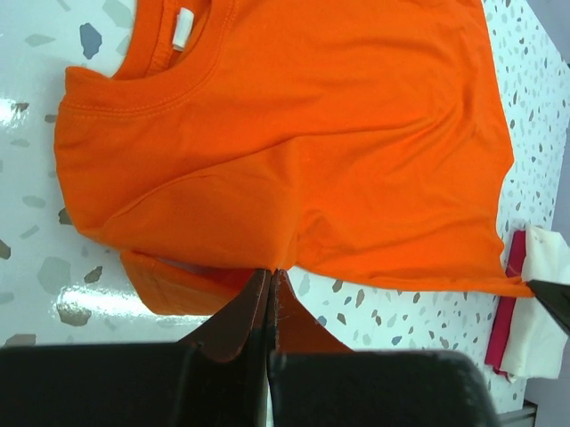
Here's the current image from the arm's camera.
[INFO] pixel [366, 326] or pixel [482, 232] farther away: pixel [482, 232]
[INFO] range to pixel [483, 232]: 0.517 metres
[INFO] lens-to-pixel [76, 172] distance: 0.216 metres
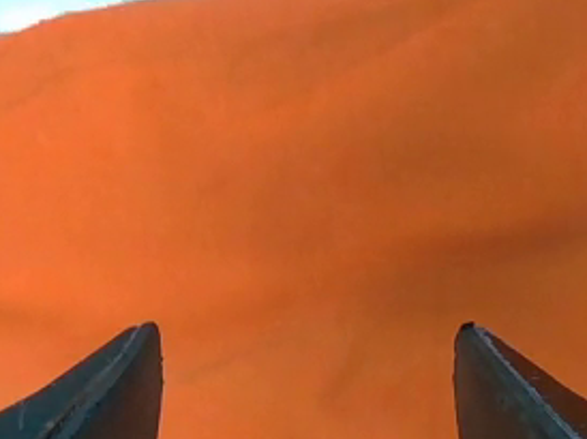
[INFO] pixel [470, 35] or pixel [127, 307] farther away: pixel [127, 307]
[INFO] range to pixel [408, 110]: 0.187 metres
[INFO] lens-to-pixel [350, 120] distance: 0.192 metres
